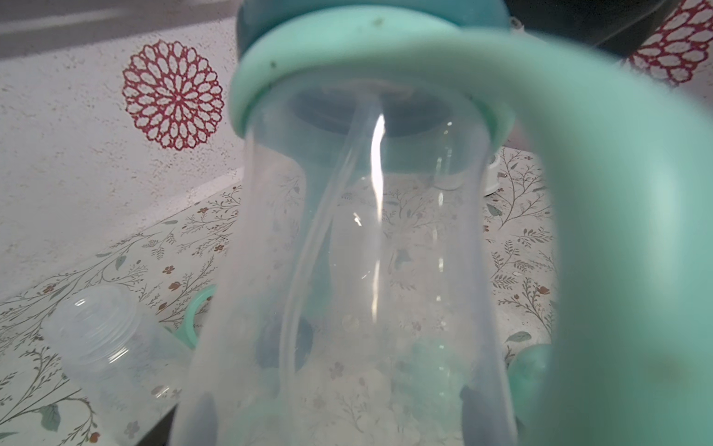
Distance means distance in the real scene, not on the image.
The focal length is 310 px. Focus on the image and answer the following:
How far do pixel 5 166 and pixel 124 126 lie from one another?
6.13 inches

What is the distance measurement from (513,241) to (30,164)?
2.245ft

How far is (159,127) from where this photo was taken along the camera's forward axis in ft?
1.758

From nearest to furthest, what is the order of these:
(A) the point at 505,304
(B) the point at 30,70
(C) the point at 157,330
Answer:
(C) the point at 157,330
(A) the point at 505,304
(B) the point at 30,70

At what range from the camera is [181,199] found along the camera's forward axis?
0.593 metres

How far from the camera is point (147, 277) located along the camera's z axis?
0.429 meters

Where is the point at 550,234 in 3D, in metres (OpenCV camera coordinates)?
(0.259, 0.015, 0.427)

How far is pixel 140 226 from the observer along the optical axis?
0.551 m

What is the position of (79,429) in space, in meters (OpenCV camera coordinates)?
(-0.259, 0.182, 0.277)

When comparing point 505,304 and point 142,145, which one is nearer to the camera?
point 505,304

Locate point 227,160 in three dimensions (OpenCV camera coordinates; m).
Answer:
(-0.272, -0.123, 0.643)

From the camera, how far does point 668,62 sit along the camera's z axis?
469mm

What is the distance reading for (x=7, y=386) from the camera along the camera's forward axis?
1.033ft

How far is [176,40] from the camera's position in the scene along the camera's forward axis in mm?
517

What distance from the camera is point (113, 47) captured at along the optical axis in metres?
0.461

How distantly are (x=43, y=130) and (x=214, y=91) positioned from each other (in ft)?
0.854

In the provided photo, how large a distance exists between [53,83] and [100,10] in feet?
0.393

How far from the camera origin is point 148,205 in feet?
1.822

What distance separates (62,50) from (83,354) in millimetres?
459

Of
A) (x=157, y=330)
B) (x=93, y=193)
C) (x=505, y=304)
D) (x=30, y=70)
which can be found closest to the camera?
(x=157, y=330)

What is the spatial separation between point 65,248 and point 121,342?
1.405ft

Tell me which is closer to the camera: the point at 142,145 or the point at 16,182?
the point at 16,182

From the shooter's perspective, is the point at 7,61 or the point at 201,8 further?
the point at 201,8
